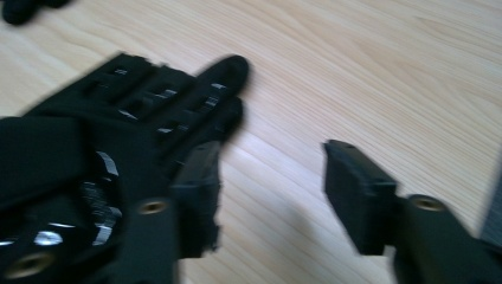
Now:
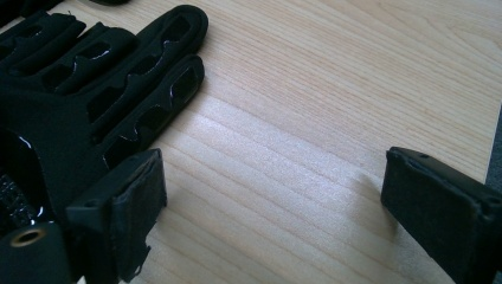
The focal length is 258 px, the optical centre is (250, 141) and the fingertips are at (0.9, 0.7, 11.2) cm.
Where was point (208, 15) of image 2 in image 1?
[253, 63]
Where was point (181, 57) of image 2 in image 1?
[227, 99]
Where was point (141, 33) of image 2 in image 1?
[198, 77]
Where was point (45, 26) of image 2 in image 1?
[128, 66]
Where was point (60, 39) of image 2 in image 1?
[138, 78]
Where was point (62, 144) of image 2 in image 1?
[135, 164]
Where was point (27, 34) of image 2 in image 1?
[114, 73]
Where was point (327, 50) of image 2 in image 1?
[349, 101]
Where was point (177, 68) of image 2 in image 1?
[224, 108]
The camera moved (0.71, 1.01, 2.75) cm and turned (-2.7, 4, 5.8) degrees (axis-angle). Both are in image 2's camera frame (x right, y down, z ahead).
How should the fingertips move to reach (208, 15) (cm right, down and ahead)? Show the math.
Match in image 1: (253, 63)
Lens distortion: small
With the camera's turn undone = (253, 63) rotated by (2.7, -4, -5.8) degrees = (226, 50)
Parallax in y = 50 - 15 = 35 px
Pixels from centre = 50 - 141 = -91 px
Depth = (focal length × move down - pixels from centre × move ahead) / parallax = (258 × 1.01 - (-91) × 2.75) / 35 = (260.58 - (-250.25)) / 35 = 510.83 / 35 = 14.6 cm
Right of the camera = (x - centre x) × depth / focal length = (208 - 250) × 14.6 / 258 = -2.4 cm
Down from the camera = (y - centre y) × depth / focal length = (15 - 141) × 14.6 / 258 = -7.1 cm
Offset = (right, down, depth) - fingertips = (-2.4, -7.1, 14.6) - (0.9, 0.7, 11.2) = (-3.3, -7.8, 3.4) cm
Would the fingertips close on that exact spot? no
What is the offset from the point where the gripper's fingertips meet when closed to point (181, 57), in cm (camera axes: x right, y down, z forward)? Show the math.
Match in image 1: (227, 99)
Lens distortion: small
With the camera's turn undone = (227, 99) rotated by (2.7, -4, -5.8) degrees = (204, 89)
Parallax in y = 89 - 57 = 32 px
Pixels from centre = 89 - 141 = -52 px
Depth = (focal length × move down - pixels from centre × move ahead) / parallax = (258 × 1.01 - (-52) × 2.75) / 32 = (260.58 - (-143)) / 32 = 403.58 / 32 = 12.6 cm
Right of the camera = (x - centre x) × depth / focal length = (181 - 250) × 12.6 / 258 = -3.4 cm
Down from the camera = (y - centre y) × depth / focal length = (57 - 141) × 12.6 / 258 = -4.1 cm
Offset = (right, down, depth) - fingertips = (-3.4, -4.1, 12.6) - (0.9, 0.7, 11.2) = (-4.3, -4.8, 1.4) cm
Would the fingertips close on that exact spot? no
